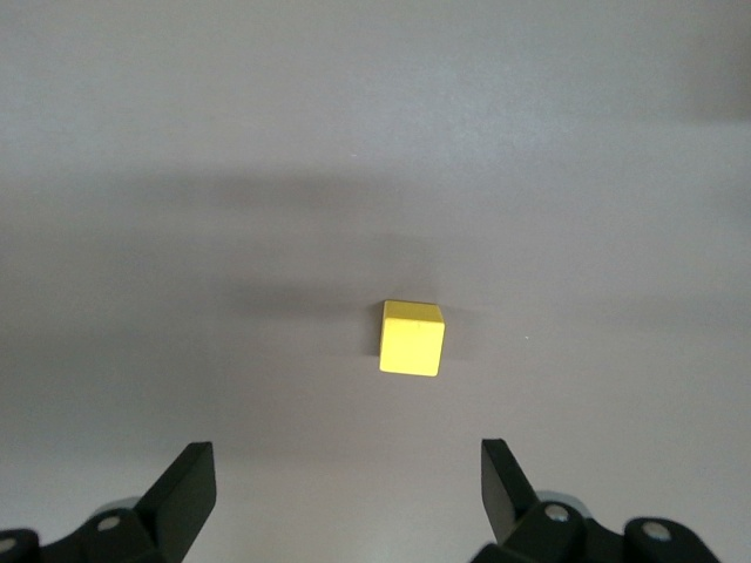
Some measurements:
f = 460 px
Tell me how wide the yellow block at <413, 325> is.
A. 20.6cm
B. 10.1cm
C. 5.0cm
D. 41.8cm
C
